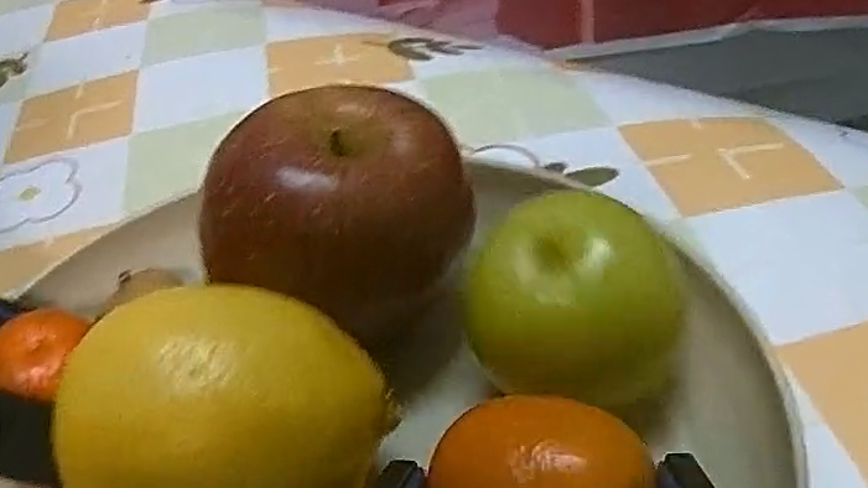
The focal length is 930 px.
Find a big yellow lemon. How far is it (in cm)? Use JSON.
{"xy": [219, 414], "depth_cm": 15.0}
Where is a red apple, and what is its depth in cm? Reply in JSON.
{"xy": [333, 200], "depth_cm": 18.9}
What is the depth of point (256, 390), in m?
0.154
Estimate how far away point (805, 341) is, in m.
0.225
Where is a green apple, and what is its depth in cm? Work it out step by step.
Position in the image: (571, 295)
Edge pixels: (462, 272), (684, 321)
Apparent size = sqrt((684 - 462)^2 + (321 - 272)^2) = 227 px
Actual size: about 4.7 cm
Distance from the camera = focal length * actual size / apparent size = 930 * 4.7 / 227 = 19.3 cm
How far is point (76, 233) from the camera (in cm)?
27.5
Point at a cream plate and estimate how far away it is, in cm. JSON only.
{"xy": [755, 361], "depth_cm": 18.5}
